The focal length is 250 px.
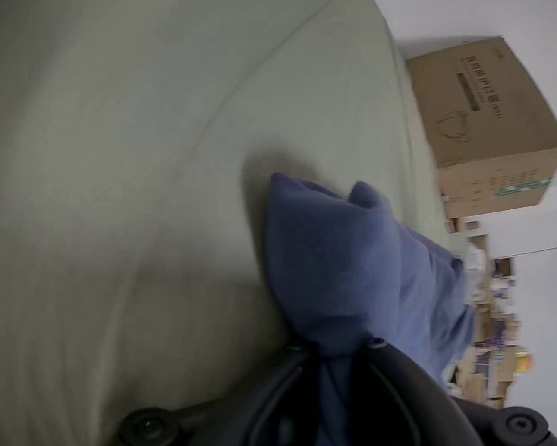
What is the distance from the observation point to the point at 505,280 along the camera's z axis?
194.7 cm

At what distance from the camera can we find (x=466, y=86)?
62.9 centimetres

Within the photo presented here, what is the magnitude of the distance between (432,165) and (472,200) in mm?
394

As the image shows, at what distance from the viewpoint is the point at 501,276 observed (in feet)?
6.57

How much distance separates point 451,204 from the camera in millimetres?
842

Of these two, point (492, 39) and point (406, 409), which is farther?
point (492, 39)

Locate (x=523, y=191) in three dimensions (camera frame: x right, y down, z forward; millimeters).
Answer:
(963, -140, 631)

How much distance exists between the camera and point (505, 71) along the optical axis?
522mm

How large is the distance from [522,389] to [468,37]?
3.31m

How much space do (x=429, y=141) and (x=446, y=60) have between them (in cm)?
44.8

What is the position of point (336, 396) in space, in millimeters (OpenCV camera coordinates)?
(19, 67, 78)

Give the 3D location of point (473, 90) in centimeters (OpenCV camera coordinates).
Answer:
(67.6, -50.2, 60.6)

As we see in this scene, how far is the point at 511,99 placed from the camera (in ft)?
1.64

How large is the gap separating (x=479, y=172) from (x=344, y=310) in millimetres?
829

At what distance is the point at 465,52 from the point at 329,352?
3.956 ft

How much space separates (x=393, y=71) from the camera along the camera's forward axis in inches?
14.53

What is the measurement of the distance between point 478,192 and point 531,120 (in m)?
0.35

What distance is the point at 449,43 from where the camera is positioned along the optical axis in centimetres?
68.5

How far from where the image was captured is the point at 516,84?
0.49 metres
